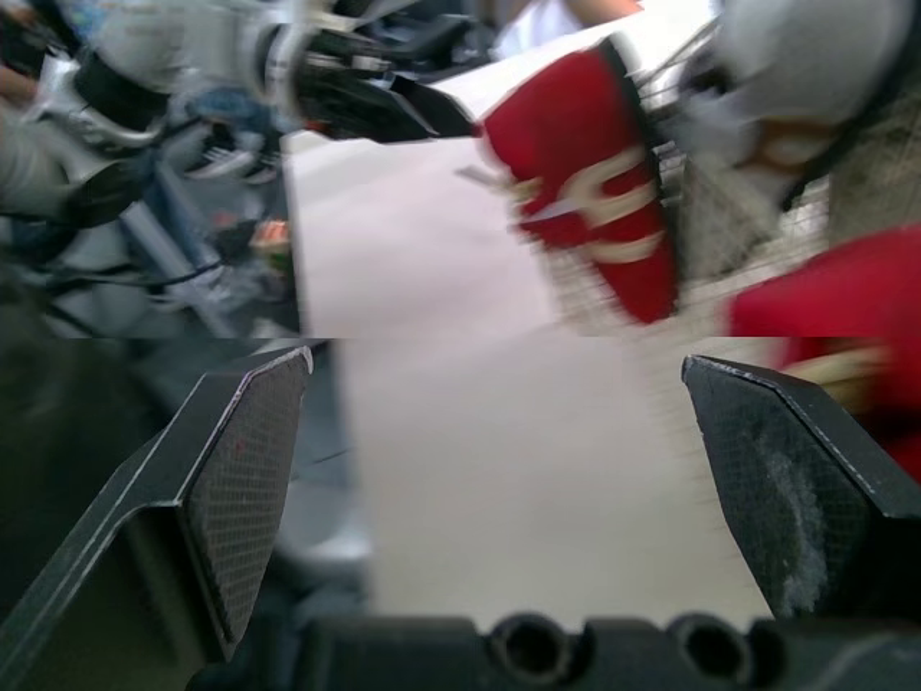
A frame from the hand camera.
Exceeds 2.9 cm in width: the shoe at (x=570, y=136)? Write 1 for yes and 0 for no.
1
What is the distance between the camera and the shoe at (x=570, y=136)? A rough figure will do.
Maybe 23 cm.
